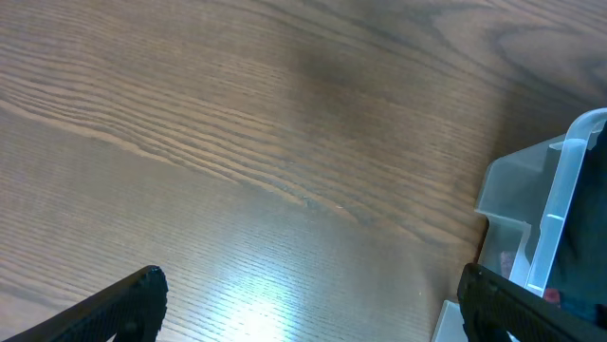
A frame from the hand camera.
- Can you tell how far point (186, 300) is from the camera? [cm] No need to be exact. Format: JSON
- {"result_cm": 34}
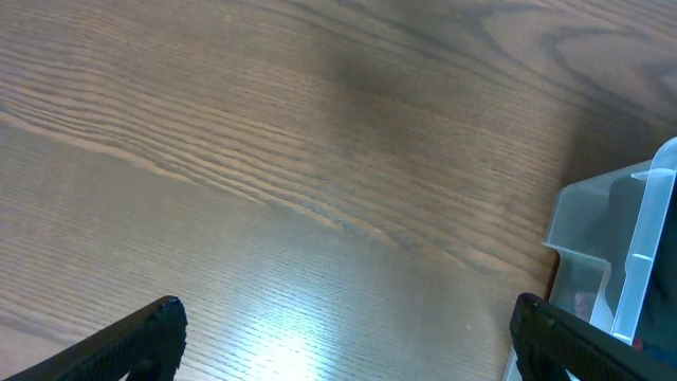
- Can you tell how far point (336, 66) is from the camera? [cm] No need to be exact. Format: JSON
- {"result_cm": 35}
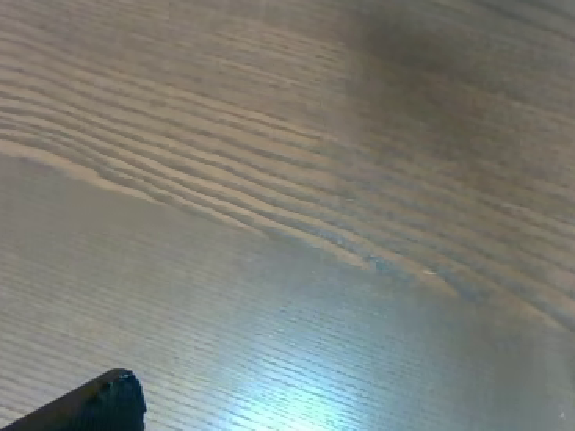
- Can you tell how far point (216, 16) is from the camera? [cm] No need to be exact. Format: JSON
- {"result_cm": 37}
